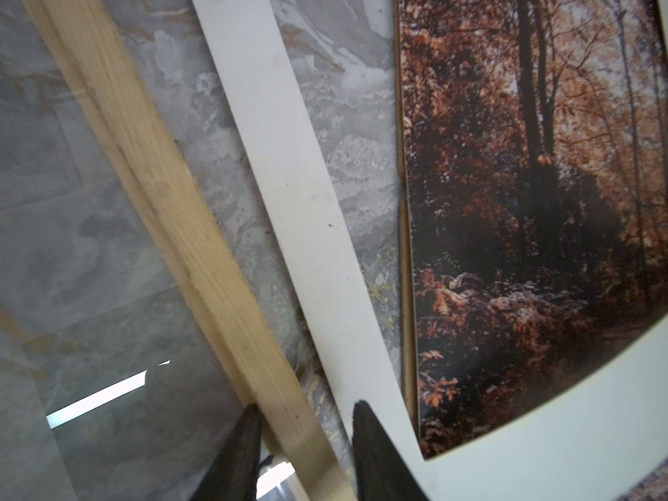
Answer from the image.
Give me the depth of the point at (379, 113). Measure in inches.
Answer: about 5.0 in
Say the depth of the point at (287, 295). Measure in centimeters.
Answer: about 10.8 cm
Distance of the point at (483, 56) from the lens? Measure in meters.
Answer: about 0.146 m
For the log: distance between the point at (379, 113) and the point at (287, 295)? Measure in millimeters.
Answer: about 84 mm
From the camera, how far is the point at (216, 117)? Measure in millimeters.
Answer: about 100 mm
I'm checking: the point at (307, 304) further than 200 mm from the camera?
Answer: no
